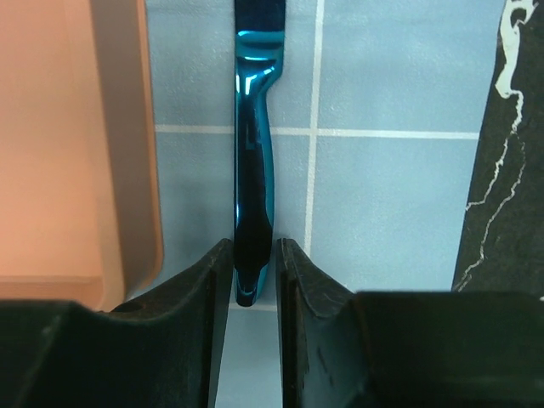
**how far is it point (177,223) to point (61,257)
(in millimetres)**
They're about 51 mm apart.

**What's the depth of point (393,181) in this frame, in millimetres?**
The camera is 150 mm from point (393,181).

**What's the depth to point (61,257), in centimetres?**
14.2 cm or so.

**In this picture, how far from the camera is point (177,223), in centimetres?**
I'd say 14.8 cm.

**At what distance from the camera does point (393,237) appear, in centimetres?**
Maybe 15.8 cm.

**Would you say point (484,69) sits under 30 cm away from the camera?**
yes

